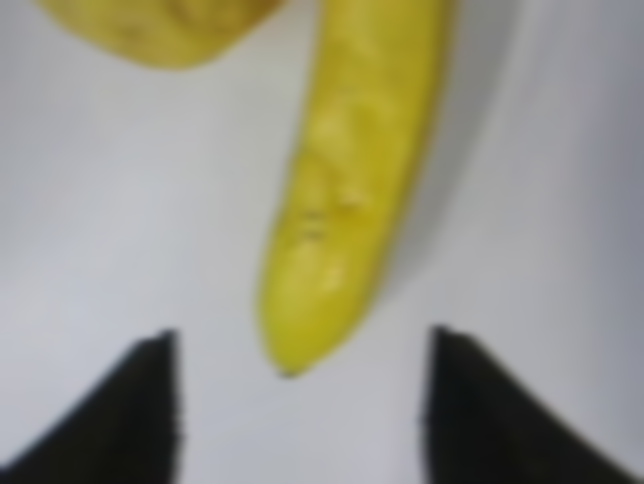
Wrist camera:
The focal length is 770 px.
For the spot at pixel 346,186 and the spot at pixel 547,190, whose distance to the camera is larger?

The spot at pixel 547,190

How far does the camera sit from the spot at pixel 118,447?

88 millimetres

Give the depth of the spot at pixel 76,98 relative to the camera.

240 millimetres

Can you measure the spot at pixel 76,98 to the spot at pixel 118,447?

176 millimetres

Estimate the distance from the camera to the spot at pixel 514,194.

227 millimetres

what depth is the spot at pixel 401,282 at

242 millimetres

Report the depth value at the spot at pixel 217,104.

233 millimetres

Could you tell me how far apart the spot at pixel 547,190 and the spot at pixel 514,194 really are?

9 millimetres

